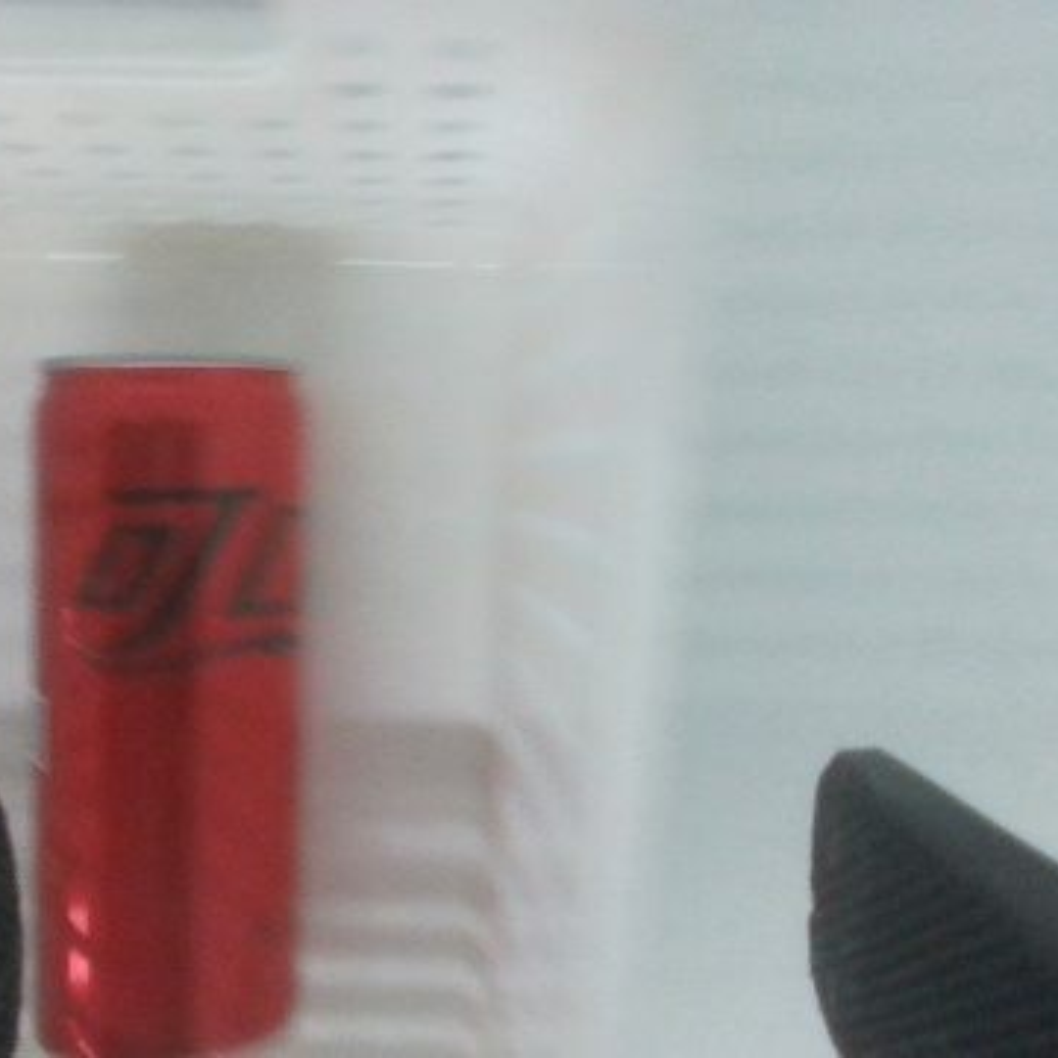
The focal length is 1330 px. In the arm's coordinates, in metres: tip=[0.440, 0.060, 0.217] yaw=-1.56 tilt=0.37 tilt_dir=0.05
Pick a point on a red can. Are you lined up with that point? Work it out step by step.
Red can: pixel (168, 480)
Spot straight below the gripper: (419, 670)
Gap right in the image ≈ -0.044 m
Gap up in the image ≈ 0.042 m
Image right, in the arm's axes = (cos(yaw), sin(yaw)) = (cos(-1.56), sin(-1.56)) = (0.011, -1.000)
Image up, in the arm's axes = (-sin(yaw), cos(yaw)) = (1.000, 0.011)
Move = gap right · image right + gap up · image up = -0.044 · (0.011, -1.000) + 0.042 · (1.000, 0.011) = (0.042, 0.044) m
Goal = tip + move = (0.440, 0.060) + (0.042, 0.044) = (0.482, 0.104) m
Distance to move = √(0.042² + 0.044²) = 0.061 m
Lined up (within 0.02 m)? 0.061 ≥ 0.02, so no
